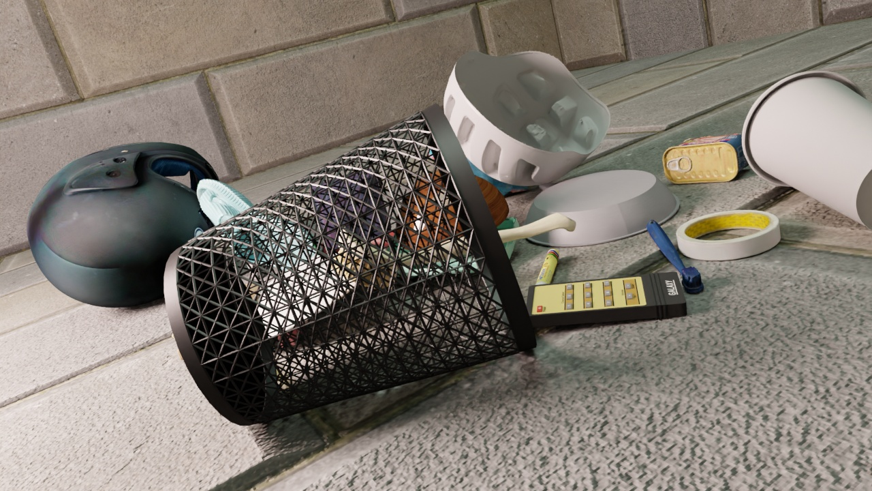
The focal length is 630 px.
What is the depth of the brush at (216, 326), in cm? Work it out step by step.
Opposite edges: (168, 315), (268, 315)
Actual span across the line of sight ≈ 12.1 cm
Apparent span = 268 − 168 = 100 px
Depth = focal length × actual span ÷ apparent span = 630 × 12.1 ÷ 100 = 76.2 cm
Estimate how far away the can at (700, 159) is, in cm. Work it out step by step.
Opposite edges: (663, 166), (746, 160)
Actual span across the line of sight ≈ 11.4 cm
Apparent span = √((746 − 663)² + (166 − 160)²) = 83 px
Depth = focal length × actual span ÷ apparent span = 630 × 11.4 ÷ 83 = 86.5 cm
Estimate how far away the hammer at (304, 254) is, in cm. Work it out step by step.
Opposite edges: (236, 249), (395, 258)
Actual span across the line of sight ≈ 25.2 cm
Apparent span = √((395 − 236)² + (258 − 249)²) = 159 px
Depth = focal length × actual span ÷ apparent span = 630 × 25.2 ÷ 159 = 99.8 cm
